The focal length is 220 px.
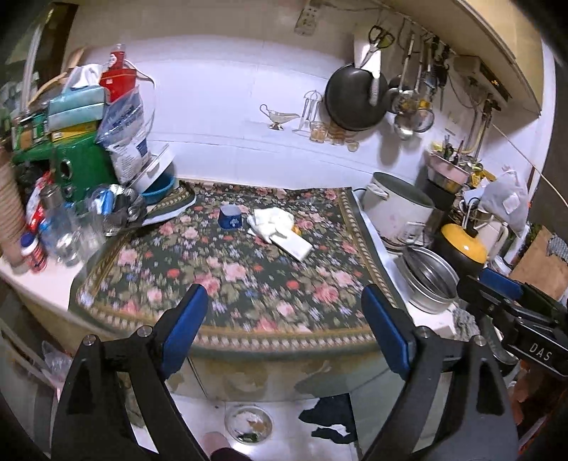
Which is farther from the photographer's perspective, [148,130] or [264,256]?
[148,130]

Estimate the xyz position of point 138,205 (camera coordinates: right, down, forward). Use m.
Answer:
(-0.399, -0.066, 0.501)

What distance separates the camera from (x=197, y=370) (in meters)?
0.423

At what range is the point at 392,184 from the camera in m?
0.648

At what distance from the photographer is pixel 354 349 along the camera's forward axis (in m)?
0.359

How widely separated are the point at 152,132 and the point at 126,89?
0.190m

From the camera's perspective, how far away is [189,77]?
51.0cm

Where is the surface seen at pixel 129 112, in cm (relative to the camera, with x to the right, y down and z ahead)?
(-41.3, -31.1, 41.0)

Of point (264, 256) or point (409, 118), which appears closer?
point (264, 256)

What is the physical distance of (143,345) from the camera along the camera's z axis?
0.061 meters

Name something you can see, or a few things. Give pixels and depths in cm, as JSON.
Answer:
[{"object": "crumpled white tissue", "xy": [272, 220], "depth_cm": 56.0}, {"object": "small blue cup", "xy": [229, 216], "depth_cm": 56.3}, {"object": "dark floral cloth", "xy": [249, 270], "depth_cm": 47.3}, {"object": "black pan", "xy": [355, 96], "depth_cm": 53.6}, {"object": "flat white carton", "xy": [293, 244], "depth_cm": 53.6}]

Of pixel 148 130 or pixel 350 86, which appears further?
pixel 148 130

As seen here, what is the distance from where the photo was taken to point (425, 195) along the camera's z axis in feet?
2.183

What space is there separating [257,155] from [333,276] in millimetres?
457

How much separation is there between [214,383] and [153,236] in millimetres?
463

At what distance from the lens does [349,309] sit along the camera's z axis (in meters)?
0.437

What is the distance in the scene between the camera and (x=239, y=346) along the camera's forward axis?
320 mm

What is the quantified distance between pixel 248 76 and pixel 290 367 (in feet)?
2.623
